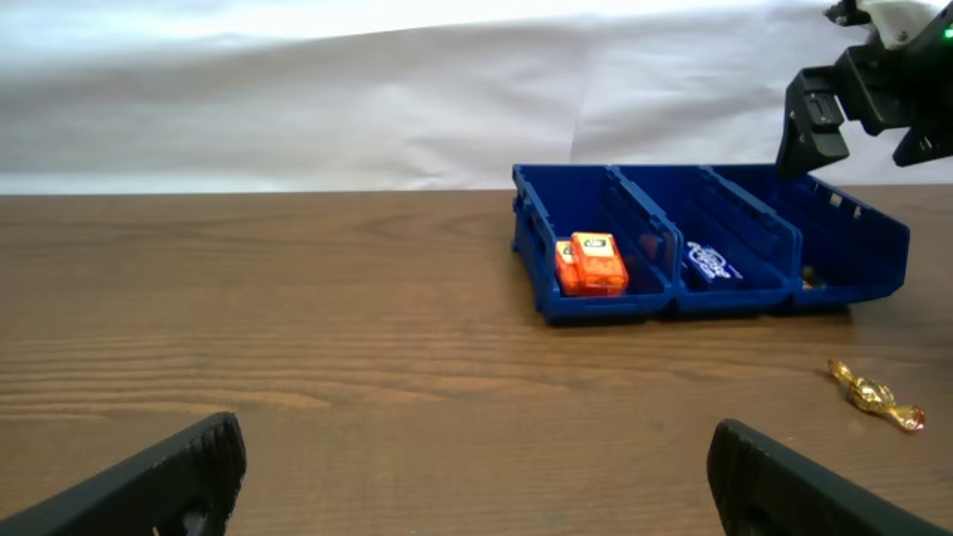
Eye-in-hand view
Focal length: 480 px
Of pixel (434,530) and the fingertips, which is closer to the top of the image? the fingertips
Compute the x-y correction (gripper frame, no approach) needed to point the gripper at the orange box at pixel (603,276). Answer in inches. 3.6 to the right / 4.0 down
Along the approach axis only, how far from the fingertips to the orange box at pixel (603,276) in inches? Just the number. 10.8
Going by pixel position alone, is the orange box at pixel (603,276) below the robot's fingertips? no
